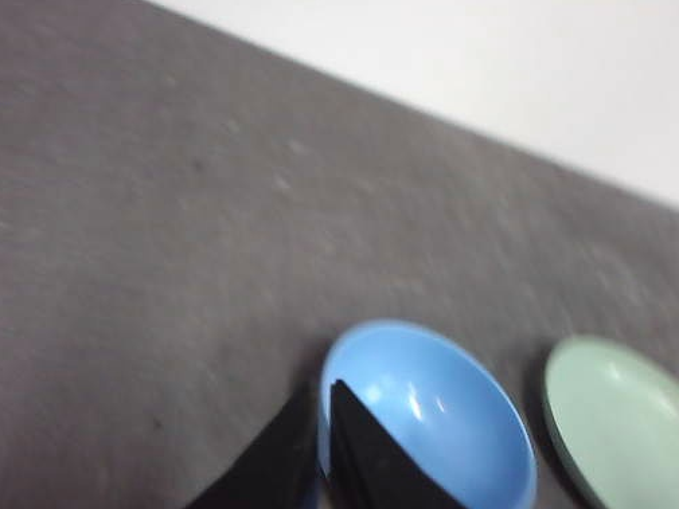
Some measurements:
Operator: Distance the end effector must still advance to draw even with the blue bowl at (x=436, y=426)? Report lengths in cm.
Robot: Roughly 22.3 centimeters
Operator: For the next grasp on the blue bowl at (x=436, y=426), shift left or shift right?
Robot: Right
